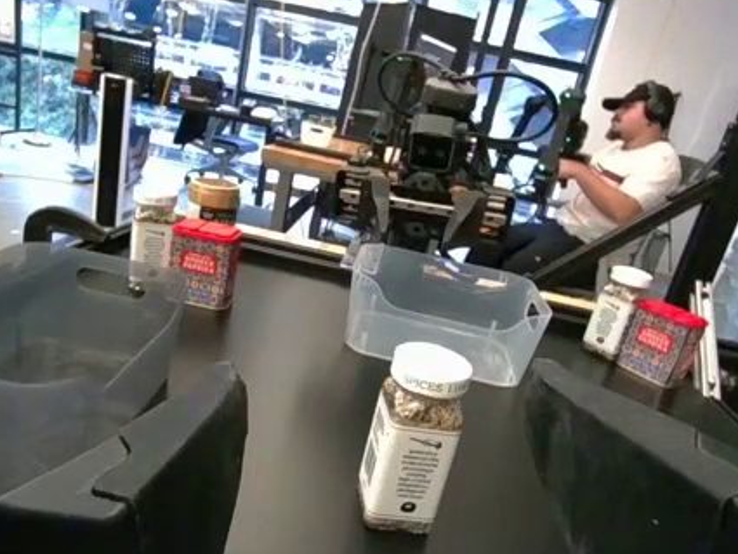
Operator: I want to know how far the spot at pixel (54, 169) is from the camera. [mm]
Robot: 3483 mm
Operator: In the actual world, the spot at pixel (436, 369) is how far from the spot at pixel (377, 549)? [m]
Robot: 0.097 m
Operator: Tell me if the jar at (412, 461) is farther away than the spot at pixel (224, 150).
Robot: No
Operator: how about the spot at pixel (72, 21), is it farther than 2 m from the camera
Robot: Yes
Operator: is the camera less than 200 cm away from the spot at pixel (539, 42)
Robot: No
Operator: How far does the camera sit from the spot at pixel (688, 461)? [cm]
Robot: 6.8 cm
